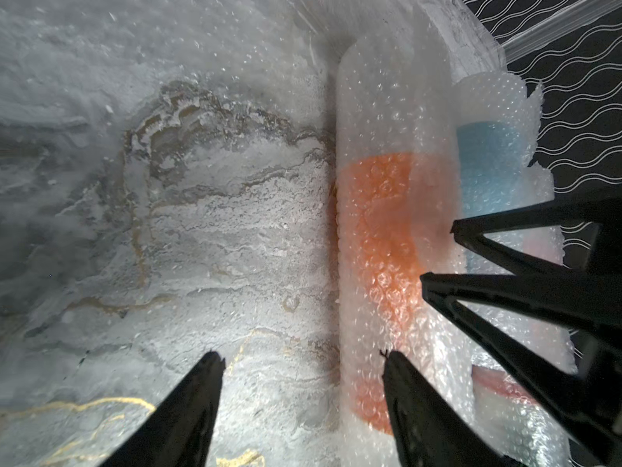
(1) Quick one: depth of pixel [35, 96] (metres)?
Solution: 0.120 m
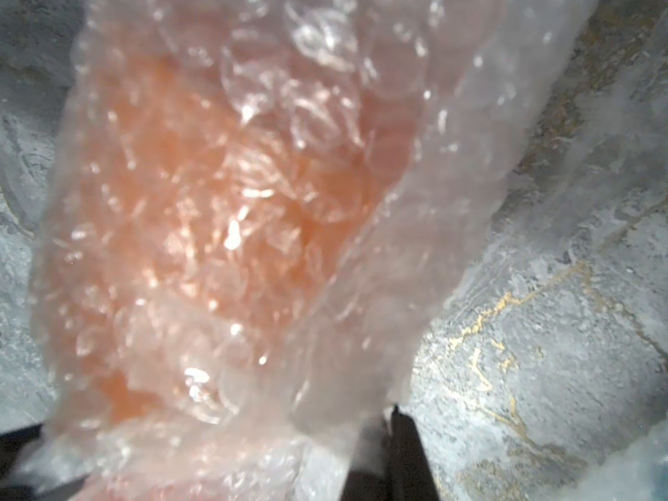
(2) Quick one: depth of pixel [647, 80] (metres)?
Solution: 0.116 m
